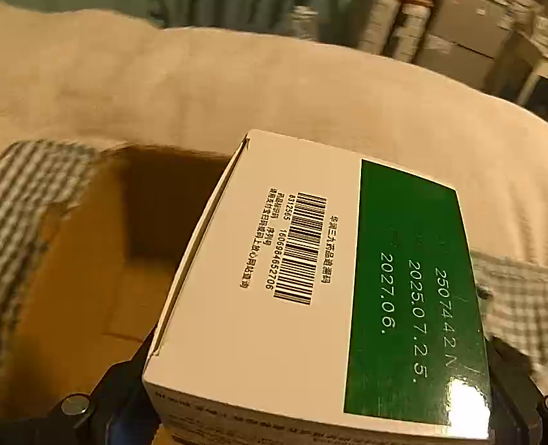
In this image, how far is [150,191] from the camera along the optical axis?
333 millimetres

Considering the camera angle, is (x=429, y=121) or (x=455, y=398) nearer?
(x=455, y=398)

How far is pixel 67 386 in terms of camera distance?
0.257 metres

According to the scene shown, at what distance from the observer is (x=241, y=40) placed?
599mm

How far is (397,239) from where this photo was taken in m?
0.106

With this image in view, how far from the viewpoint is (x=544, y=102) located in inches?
55.17

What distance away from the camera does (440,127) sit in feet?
1.701

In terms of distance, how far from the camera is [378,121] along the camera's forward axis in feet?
1.681

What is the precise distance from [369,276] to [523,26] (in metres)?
1.903

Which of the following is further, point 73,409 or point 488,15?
point 488,15

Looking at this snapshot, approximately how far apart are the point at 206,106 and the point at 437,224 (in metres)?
0.454

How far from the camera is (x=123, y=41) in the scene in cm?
57.4

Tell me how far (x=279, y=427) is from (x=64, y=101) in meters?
0.555

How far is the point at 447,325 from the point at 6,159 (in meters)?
0.514

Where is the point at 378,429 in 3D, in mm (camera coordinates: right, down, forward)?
(20, 42, 72)

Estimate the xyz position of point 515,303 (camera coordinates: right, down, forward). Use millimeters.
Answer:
(280, 98, 404)
